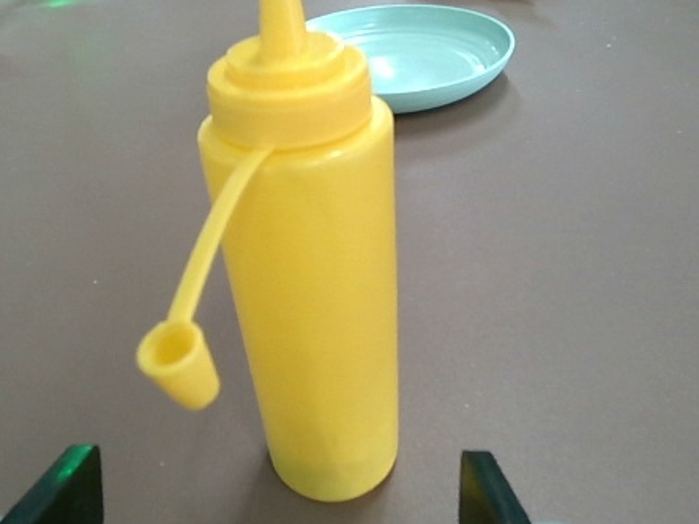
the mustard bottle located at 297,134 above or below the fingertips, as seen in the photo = Above.
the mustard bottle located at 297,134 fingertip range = 3.5 inches.
